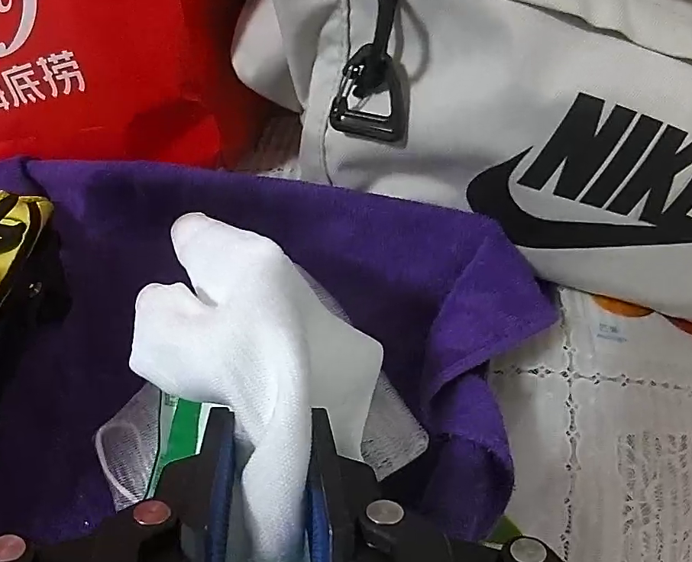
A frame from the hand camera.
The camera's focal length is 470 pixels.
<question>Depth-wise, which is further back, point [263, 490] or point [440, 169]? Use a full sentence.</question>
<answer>Of point [263, 490] and point [440, 169], the more remote from the camera is point [440, 169].</answer>
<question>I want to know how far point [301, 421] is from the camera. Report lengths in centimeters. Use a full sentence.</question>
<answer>By my estimate, point [301, 421] is 10.1 cm from the camera.</answer>
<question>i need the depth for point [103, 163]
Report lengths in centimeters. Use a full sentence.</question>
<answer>The estimated depth of point [103, 163] from the camera is 23.5 cm.</answer>
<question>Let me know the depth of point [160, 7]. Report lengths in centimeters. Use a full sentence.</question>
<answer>In this image, the depth of point [160, 7] is roughly 18.4 cm.</answer>
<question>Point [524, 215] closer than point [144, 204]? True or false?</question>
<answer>true</answer>
